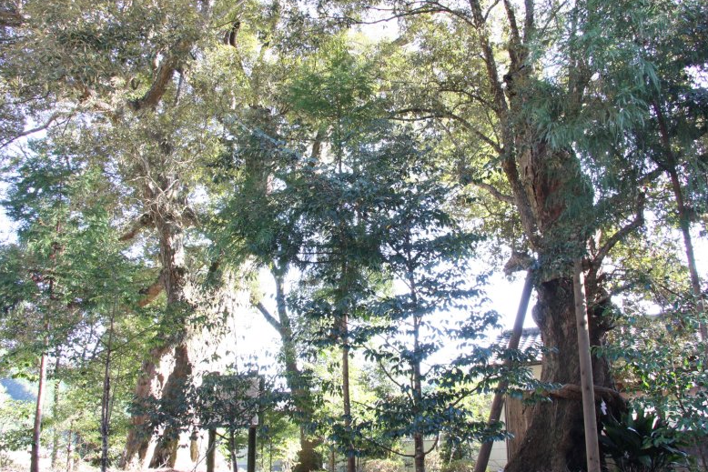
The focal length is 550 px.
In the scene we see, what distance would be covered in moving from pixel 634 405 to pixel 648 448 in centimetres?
187

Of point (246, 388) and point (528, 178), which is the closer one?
point (246, 388)

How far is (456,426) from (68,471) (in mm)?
8777

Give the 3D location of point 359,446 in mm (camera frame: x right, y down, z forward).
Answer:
(57, 2311, 6033)

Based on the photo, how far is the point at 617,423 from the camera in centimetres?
740

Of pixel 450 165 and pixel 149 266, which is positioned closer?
pixel 450 165

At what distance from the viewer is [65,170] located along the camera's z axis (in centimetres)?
866

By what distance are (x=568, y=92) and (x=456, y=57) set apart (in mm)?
3301

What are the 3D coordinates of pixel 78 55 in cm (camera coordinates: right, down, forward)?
(-432, -284, 870)

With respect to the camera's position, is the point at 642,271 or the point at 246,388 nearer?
the point at 246,388

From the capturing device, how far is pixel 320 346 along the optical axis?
5.93m

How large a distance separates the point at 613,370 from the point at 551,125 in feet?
12.0

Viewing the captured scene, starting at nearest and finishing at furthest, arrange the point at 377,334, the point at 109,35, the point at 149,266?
1. the point at 377,334
2. the point at 109,35
3. the point at 149,266

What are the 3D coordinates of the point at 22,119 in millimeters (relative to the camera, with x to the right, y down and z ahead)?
(-6430, -2259, 10771)

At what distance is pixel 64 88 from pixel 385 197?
21.3 feet

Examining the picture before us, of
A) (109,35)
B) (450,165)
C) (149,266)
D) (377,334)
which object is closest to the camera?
(377,334)

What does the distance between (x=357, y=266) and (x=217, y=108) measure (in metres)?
5.25

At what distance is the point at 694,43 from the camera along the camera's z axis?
6.30m

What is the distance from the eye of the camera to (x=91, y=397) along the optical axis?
41.9 feet

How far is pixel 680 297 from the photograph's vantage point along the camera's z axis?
19.7ft

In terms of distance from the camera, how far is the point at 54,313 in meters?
7.99

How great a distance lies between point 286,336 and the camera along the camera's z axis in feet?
23.9

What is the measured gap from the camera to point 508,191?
414 inches
